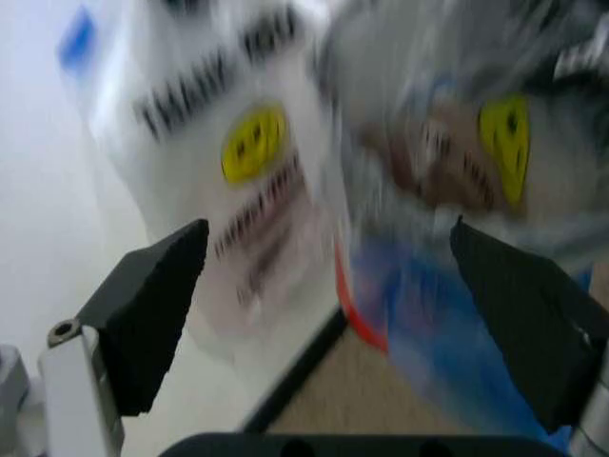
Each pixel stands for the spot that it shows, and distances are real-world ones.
Compute the norm of the vector from pixel (x=305, y=359) to pixel (x=252, y=183). Answer: Roughly 0.309 m
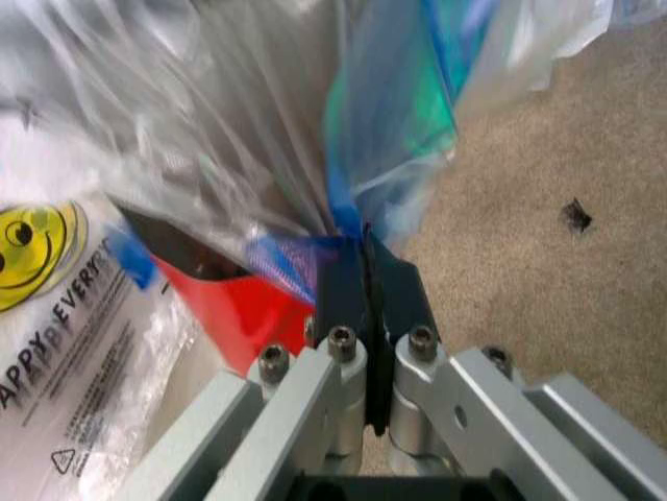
Compute the norm of the vector from pixel (x=634, y=379) to pixel (x=544, y=257). Answer: Roughly 0.136 m
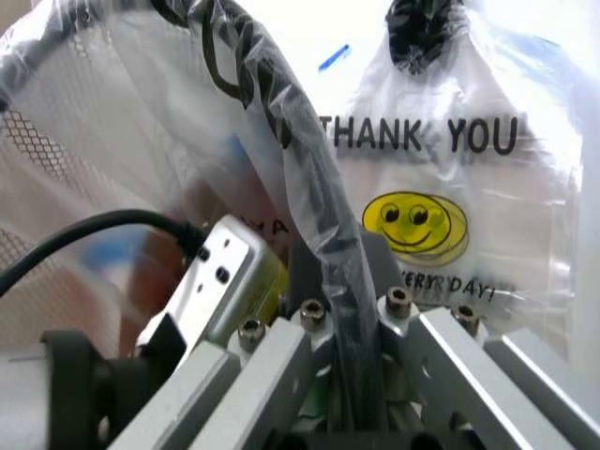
Compute the norm of the vector from pixel (x=571, y=169) to pixel (x=354, y=121). Answer: Roughly 0.225 m
